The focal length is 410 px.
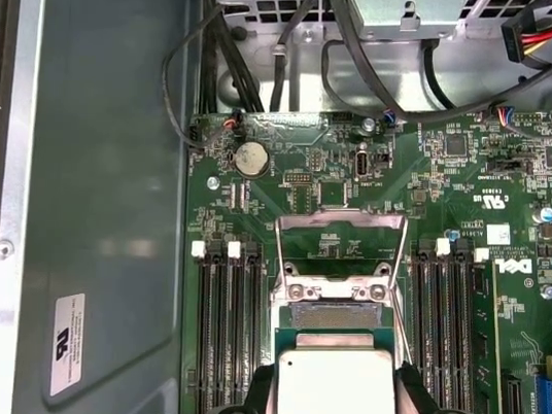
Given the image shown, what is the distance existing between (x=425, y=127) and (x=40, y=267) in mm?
210

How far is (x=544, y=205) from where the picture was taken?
0.230 meters

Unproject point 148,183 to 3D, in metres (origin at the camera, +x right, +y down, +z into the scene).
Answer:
(-0.063, -0.012, 0.204)

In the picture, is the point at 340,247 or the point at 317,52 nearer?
the point at 340,247

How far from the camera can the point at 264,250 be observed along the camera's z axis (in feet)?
0.797

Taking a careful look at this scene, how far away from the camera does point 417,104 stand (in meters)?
0.256

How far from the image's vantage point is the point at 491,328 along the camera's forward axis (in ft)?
0.661

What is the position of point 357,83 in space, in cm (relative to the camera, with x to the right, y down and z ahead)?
(5.3, -8.0, 26.2)

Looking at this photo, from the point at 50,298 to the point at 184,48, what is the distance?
17.3 cm

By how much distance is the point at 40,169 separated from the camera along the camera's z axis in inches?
4.80

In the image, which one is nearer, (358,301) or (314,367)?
(314,367)

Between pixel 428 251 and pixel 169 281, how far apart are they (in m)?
0.147

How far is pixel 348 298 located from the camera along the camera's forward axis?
231 millimetres

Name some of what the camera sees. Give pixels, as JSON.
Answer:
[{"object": "cpu cover", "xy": [340, 219]}]

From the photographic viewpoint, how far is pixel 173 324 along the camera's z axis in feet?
0.771

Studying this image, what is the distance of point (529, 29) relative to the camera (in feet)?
0.673

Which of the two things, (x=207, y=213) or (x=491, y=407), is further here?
(x=207, y=213)

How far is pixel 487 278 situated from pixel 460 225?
38 millimetres
